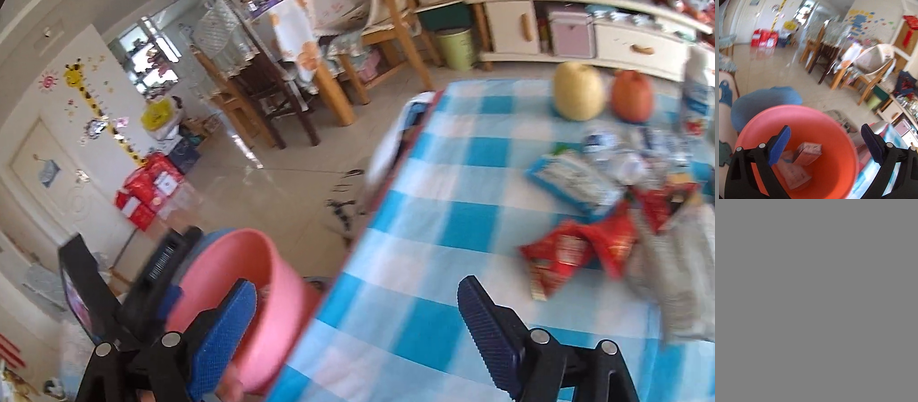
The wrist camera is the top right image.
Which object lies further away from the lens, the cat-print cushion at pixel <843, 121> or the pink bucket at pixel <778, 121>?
cat-print cushion

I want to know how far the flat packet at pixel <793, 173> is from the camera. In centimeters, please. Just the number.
18

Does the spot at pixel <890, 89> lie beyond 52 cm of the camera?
Yes.

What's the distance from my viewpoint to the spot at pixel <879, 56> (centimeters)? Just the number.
97

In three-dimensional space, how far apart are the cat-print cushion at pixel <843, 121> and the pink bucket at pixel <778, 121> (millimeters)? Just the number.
484

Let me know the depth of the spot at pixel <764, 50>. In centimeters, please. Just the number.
182

